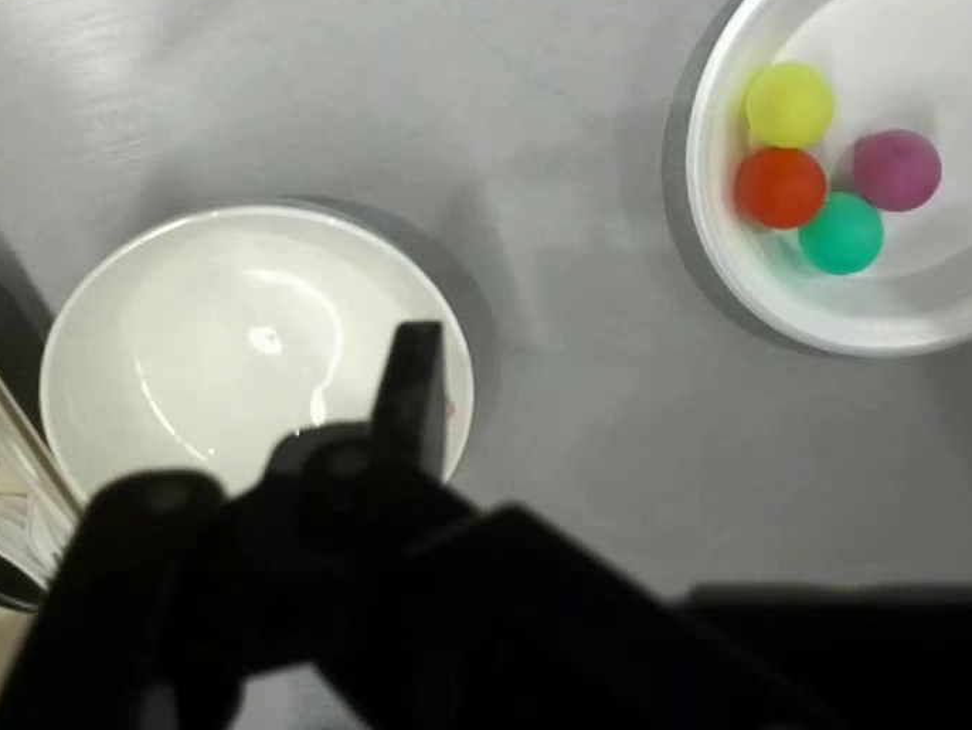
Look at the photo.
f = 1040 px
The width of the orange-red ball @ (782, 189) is 4.3 centimeters.
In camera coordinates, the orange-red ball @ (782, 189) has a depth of 46.4 centimeters.
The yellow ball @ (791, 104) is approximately 4.0 centimeters in width.
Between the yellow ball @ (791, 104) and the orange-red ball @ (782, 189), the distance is 3.8 centimeters.
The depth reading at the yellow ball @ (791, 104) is 46.2 centimeters.
